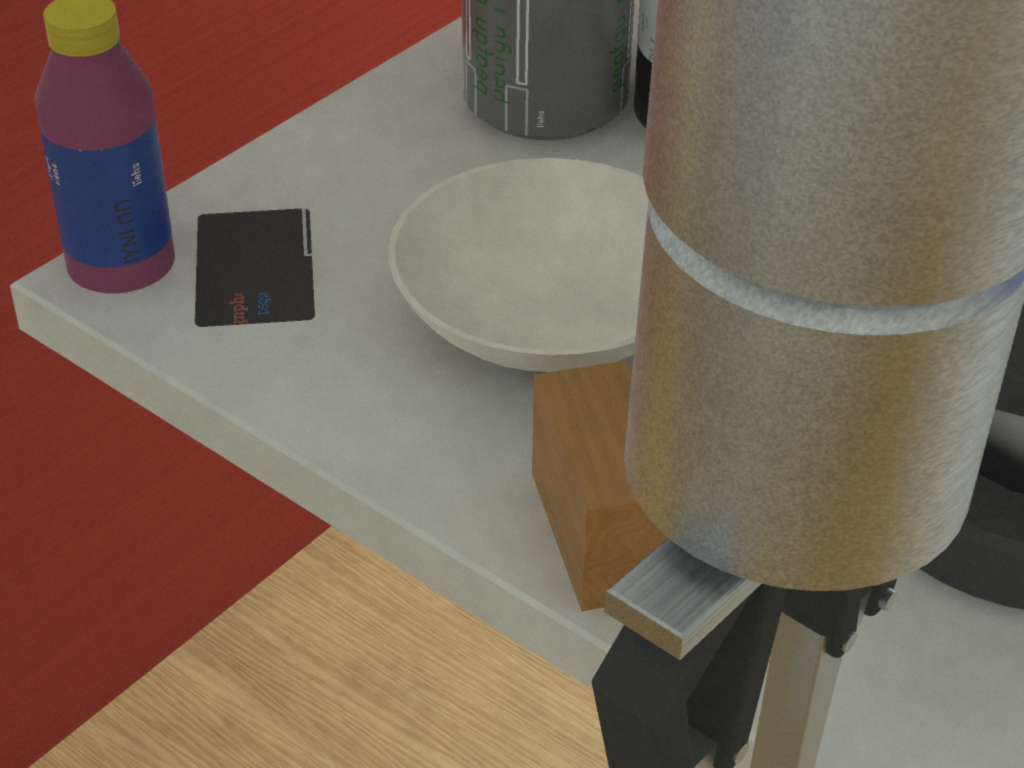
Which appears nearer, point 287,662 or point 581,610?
point 581,610

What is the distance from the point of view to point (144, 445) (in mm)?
1525

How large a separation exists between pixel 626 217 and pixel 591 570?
226 mm

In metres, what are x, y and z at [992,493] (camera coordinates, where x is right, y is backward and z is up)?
(0.183, -0.691, -0.042)

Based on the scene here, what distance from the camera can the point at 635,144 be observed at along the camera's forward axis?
931mm

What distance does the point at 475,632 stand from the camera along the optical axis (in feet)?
5.617

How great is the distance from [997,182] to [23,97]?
110.1cm

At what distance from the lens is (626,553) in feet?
2.215

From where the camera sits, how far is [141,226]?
2.681 ft

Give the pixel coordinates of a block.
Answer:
(589, 476)

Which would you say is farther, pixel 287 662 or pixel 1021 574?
pixel 287 662

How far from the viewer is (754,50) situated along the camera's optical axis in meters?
0.236

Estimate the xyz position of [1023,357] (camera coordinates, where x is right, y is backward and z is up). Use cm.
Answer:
(18.0, -63.8, 0.9)

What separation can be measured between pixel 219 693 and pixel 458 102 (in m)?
0.851

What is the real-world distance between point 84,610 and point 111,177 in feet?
2.745

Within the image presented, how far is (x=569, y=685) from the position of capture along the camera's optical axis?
1665mm

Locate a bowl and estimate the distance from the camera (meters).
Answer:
[527, 261], 0.849 meters

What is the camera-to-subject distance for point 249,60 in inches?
55.96

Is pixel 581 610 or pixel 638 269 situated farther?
pixel 638 269
